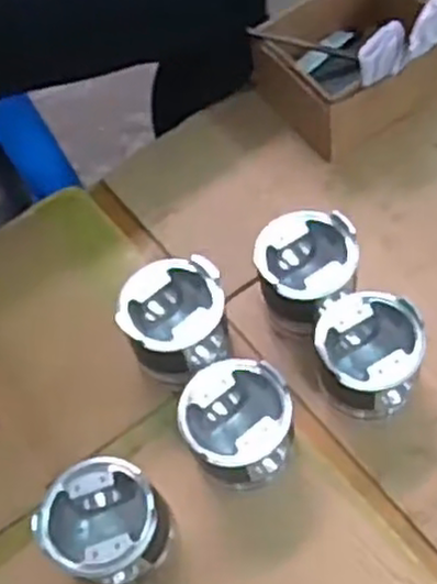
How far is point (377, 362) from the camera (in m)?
0.701
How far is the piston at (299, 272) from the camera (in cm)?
79.5
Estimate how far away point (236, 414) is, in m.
0.673
